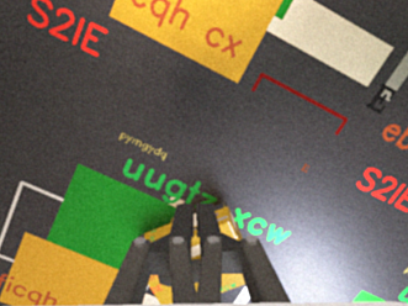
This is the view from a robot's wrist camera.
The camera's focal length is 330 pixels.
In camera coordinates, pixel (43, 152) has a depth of 27 cm.
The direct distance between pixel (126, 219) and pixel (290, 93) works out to 18 cm.
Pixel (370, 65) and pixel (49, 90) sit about 25 cm from each other.
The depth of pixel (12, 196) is 28 cm.
